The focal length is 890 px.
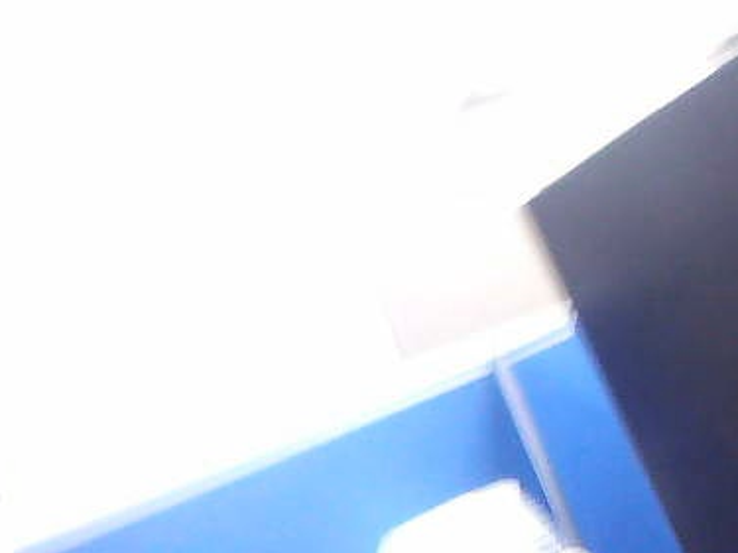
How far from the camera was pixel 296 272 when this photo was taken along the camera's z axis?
198.8 cm

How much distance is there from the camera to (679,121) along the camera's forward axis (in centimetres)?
58.2

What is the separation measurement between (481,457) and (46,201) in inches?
45.82

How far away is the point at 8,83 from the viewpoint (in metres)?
1.913

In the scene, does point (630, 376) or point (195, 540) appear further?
point (195, 540)

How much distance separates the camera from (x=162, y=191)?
1952 mm

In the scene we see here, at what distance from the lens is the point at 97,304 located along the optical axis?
1.901 metres

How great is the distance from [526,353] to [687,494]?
17.30 inches

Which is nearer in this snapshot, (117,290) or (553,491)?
(553,491)

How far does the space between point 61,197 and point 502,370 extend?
1130 millimetres

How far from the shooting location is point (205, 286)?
195.0 cm

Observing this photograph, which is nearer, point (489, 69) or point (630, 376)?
point (630, 376)

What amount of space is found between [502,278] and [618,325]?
54.48 inches

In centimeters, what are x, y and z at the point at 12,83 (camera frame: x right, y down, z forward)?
(-73.6, -40.1, 191.4)

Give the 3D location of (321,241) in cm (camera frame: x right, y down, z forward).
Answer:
(-10.5, -7.9, 199.9)

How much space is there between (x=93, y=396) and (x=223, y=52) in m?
0.792

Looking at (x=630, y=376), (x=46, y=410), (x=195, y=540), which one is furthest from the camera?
(x=46, y=410)

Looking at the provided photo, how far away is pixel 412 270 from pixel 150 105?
675 mm

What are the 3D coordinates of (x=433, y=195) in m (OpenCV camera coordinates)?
(0.151, -0.188, 2.068)

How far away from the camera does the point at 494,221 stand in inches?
82.43

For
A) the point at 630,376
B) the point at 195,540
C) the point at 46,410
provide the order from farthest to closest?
the point at 46,410 > the point at 195,540 > the point at 630,376

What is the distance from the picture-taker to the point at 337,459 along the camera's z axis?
1101mm

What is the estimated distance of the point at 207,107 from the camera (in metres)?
1.991
